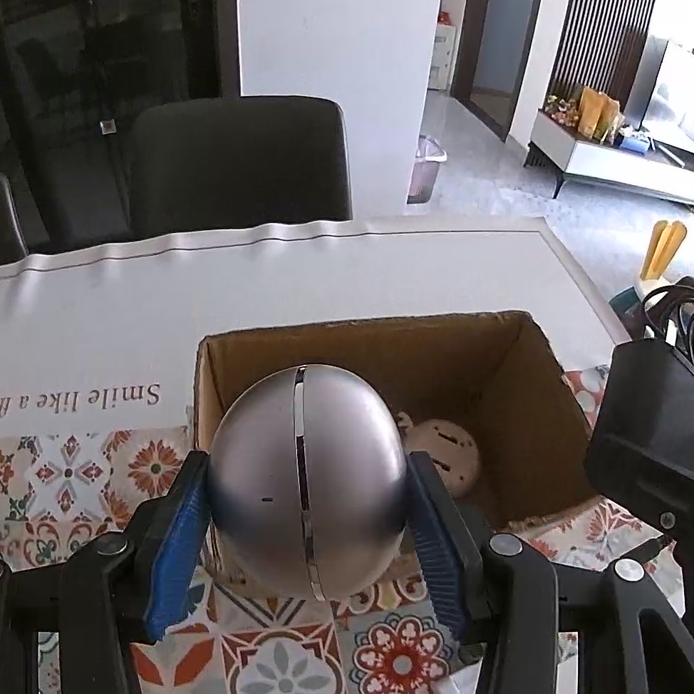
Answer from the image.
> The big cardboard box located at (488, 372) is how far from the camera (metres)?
Close to 0.337 metres.
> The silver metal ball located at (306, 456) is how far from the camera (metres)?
Close to 0.097 metres.
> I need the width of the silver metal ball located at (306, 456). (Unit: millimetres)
Probably around 49 millimetres.
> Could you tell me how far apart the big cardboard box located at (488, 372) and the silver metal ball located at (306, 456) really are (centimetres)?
28.2 centimetres
